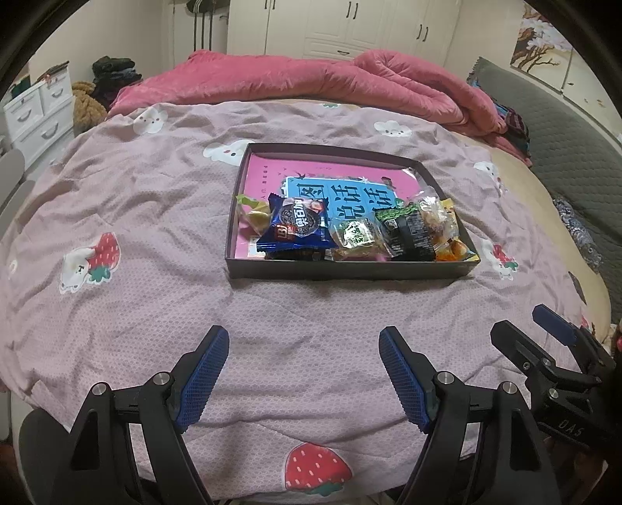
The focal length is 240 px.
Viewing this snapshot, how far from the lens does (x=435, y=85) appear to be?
68.2cm

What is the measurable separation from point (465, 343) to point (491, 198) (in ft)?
1.13

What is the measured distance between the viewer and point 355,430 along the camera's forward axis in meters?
0.16

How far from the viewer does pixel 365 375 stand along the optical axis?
0.623 ft

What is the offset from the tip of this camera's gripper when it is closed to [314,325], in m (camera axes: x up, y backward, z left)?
(-0.019, -0.083, -0.007)

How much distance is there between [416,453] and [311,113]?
600 mm

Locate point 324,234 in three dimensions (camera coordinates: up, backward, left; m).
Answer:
(0.028, -0.208, -0.015)

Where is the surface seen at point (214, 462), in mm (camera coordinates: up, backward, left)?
(-159, -134, 74)

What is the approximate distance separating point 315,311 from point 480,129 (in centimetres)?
125.8

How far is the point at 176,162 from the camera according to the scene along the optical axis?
1.048 feet

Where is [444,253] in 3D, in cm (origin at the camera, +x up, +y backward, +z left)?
(1.5, -25.5, -16.5)

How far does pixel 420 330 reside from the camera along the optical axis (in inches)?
8.72

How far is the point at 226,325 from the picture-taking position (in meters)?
0.19

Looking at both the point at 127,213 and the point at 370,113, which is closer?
the point at 127,213

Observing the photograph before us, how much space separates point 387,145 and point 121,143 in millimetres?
546

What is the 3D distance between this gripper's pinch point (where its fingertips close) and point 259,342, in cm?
8.1

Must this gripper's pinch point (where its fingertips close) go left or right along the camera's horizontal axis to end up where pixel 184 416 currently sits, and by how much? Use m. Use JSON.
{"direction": "left", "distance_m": 0.040}

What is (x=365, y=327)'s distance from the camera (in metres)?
0.22

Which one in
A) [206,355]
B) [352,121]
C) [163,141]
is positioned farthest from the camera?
[352,121]

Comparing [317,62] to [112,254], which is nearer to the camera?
[112,254]

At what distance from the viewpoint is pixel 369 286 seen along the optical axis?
0.24 meters

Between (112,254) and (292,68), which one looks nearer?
(112,254)

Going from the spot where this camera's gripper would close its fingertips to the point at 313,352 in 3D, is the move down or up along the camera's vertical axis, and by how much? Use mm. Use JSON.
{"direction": "down", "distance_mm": 40}

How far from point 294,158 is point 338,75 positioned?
49.4 cm

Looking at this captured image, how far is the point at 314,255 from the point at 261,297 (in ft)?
0.21

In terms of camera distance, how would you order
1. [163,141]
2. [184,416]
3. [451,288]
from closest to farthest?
[184,416]
[451,288]
[163,141]

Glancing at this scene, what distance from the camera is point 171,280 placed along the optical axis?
0.21m
